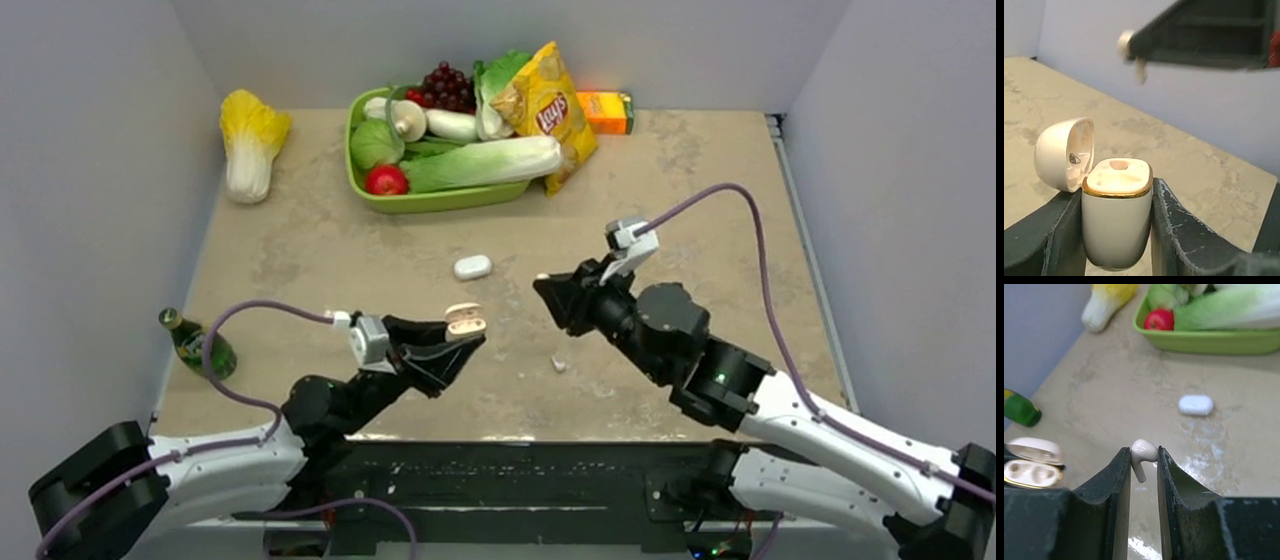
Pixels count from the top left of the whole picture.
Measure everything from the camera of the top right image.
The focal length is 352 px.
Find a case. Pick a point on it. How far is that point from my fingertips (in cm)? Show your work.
Where the fingertips would meet: at (1119, 190), depth ≈ 14.8 cm
Case: at (1116, 224), depth ≈ 11.0 cm
Forward = object depth - fingertip depth = 11.0 - 14.8 = -3.8 cm
Right of the fingertips ≈ 0.1 cm
Down from the fingertips ≈ 0.4 cm
Distance = √(forward² + right² + down²) = √((-3.8)² + 0.1² + 0.4²) = 3.8 cm
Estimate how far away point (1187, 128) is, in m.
0.82
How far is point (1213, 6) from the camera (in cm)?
21.0
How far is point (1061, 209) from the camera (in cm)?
10.5
